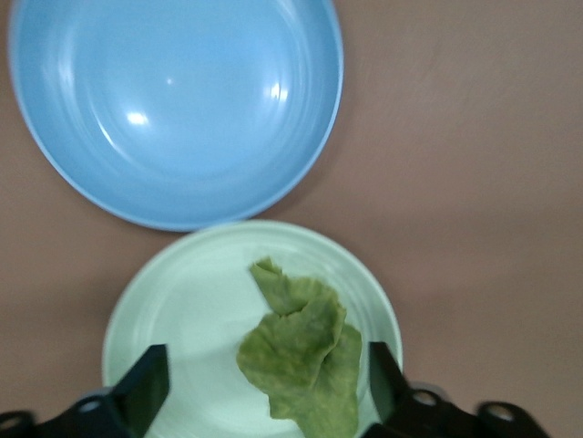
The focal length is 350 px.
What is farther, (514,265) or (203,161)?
(514,265)

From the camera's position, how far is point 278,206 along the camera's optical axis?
250 millimetres

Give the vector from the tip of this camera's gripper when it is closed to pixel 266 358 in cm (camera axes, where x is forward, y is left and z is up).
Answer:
(7.5, 0.8, -3.4)

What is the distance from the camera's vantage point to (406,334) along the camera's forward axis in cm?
26.5

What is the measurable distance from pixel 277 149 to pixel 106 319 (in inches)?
6.74

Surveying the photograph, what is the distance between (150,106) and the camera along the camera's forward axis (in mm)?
231

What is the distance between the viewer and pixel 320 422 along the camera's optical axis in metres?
0.241

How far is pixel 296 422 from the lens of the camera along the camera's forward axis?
249mm

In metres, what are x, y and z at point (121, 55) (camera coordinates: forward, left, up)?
(0.227, 0.112, 0.107)

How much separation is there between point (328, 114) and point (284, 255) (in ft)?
0.311

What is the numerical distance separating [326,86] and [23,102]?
0.603 feet

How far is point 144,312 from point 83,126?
12.7cm

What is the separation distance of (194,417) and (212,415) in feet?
0.043

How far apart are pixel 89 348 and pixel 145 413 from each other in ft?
0.521

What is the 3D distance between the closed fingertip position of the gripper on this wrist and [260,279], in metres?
0.081

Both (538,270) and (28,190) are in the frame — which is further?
(538,270)

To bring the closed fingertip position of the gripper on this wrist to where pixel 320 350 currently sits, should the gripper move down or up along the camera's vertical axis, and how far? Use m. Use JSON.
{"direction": "down", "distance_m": 0.026}

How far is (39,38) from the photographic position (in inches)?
8.36

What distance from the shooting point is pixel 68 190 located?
0.240 meters

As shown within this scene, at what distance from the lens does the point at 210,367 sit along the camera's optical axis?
251 millimetres

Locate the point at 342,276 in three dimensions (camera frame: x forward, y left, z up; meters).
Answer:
(0.235, -0.032, -0.038)

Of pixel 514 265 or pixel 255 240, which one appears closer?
pixel 255 240

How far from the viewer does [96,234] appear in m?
0.244

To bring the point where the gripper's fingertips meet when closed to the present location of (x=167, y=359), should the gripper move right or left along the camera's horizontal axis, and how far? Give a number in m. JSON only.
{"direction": "left", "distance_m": 0.043}

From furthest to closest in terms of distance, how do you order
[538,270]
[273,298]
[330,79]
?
[538,270] > [273,298] > [330,79]

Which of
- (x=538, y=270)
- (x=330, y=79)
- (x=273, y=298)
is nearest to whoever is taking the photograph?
(x=330, y=79)

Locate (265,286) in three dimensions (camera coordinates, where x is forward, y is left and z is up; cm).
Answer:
(24.3, 1.9, -4.6)
